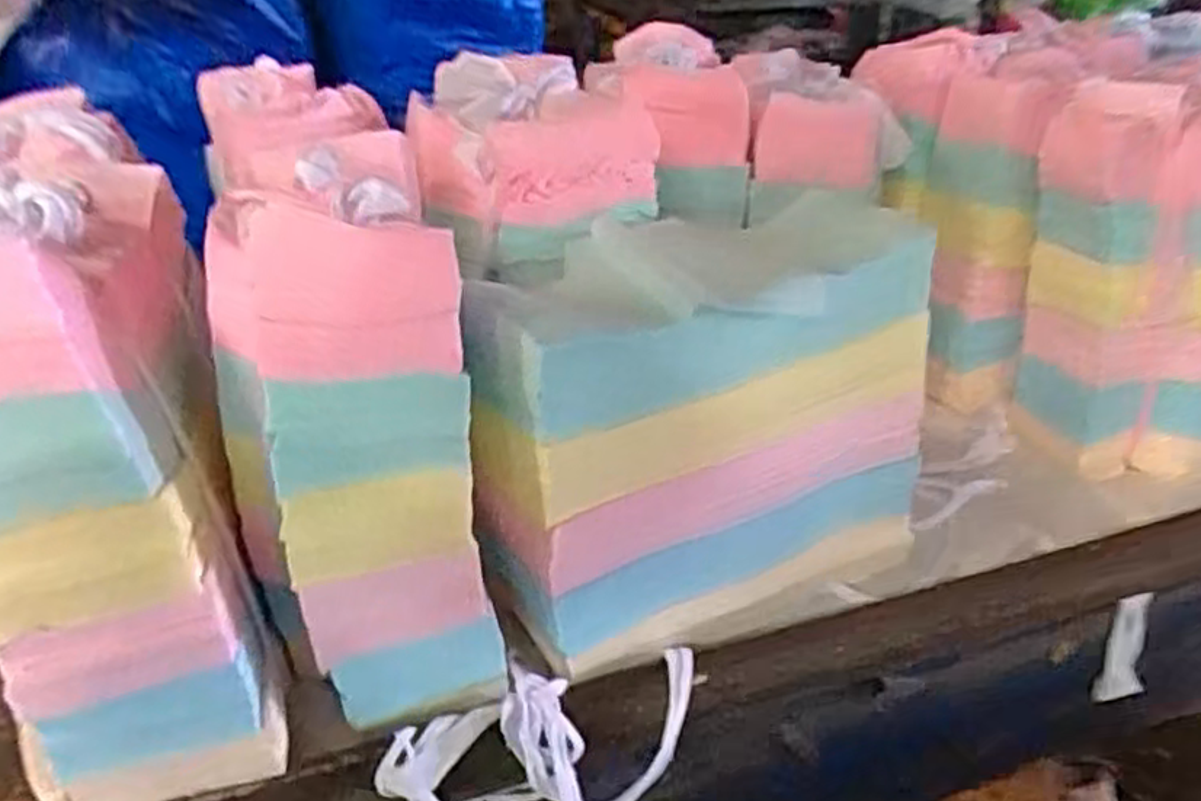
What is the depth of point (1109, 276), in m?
0.836
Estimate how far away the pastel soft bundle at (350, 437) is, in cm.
60.9
